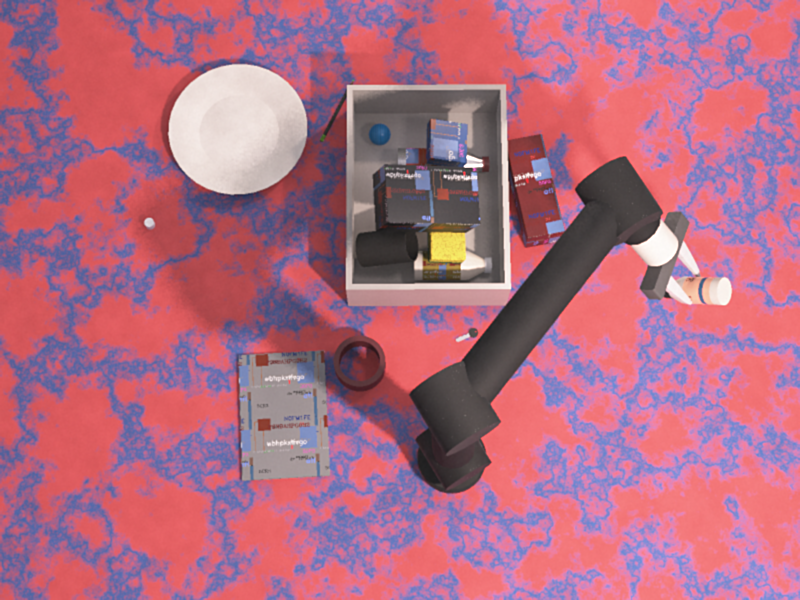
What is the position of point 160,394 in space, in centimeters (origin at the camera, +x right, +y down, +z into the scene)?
(-44.8, 17.7, 275.7)

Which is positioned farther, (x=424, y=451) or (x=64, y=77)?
(x=64, y=77)

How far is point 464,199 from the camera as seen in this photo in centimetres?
268.4

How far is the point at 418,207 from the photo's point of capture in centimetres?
265.1

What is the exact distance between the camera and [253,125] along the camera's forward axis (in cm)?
288.9

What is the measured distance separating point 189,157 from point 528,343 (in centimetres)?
96.0

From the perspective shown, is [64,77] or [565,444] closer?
[565,444]

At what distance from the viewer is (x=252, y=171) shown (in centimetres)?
286.2

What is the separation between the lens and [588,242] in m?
2.238

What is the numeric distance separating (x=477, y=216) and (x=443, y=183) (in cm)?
8.7

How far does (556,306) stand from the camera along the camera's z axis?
2.214 meters

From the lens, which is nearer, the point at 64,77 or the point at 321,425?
the point at 321,425

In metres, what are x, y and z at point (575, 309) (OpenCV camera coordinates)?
(0.333, 0.018, 2.799)

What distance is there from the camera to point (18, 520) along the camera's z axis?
8.851 feet

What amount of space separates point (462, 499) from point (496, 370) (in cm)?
60.1

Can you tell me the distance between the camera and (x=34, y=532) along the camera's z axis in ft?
8.833

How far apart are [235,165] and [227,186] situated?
0.169ft
